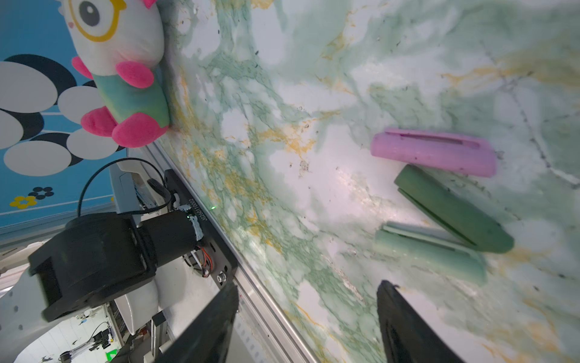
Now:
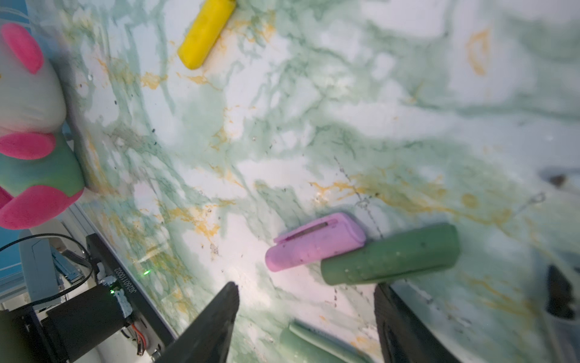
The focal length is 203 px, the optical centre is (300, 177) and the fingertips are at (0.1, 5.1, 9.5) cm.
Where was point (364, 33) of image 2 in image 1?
out of view
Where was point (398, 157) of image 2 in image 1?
[571, 24]
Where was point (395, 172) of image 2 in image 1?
[563, 43]
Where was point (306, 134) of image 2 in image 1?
[448, 21]
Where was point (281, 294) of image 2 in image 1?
[377, 202]
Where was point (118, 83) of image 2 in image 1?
[225, 10]
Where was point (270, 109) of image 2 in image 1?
[406, 1]
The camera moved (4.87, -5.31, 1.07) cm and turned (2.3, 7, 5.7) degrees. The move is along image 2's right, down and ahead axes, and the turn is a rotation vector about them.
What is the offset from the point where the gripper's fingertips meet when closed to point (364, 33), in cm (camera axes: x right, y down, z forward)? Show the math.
Match in image 1: out of view, so can't triangulate
Depth ≈ 7.7 cm
Right of the camera ≈ 2.4 cm
Down from the camera ≈ -5.1 cm
From the fingertips = (right, down, depth) − fingertips = (2.4, -5.1, 7.7) − (0.1, 5.1, 9.5) = (2.3, -10.2, -1.8) cm
Would closing now pinch that exact spot? no
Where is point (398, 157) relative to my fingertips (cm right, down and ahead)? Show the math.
Match in image 1: (571, 24)
Lens distortion: small
With the camera's turn undone = (571, 24) rotated by (-2.3, -7, -5.7) degrees = (493, 34)
Parallax in y = 34 − 157 = -123 px
Pixels from centre = 34 − 177 = -143 px
Depth = (focal length × move down − pixels from centre × move ahead) / parallax = (203 × (-5.31) − (-143) × 1.07) / (-123) = (-1077.93 − (-153.01)) / (-123) = -924.92 / (-123) = 7.5 cm
Right of the camera = (x − centre x) × depth / focal length = (398 − 300) × 7.5 / 203 = 3.6 cm
Down from the camera = (y − centre y) × depth / focal length = (157 − 177) × 7.5 / 203 = -0.7 cm
From the fingertips = (right, down, depth) − fingertips = (3.6, -0.7, 7.5) − (0.1, 5.1, 9.5) = (3.5, -5.8, -2.0) cm
Would closing now pinch that exact spot? no
